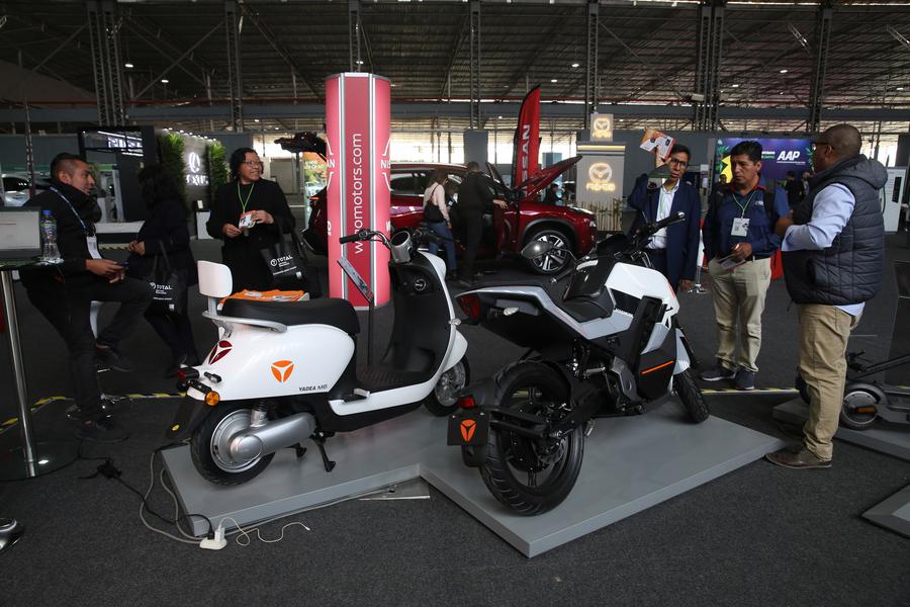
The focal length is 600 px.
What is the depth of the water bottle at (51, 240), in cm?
263.7
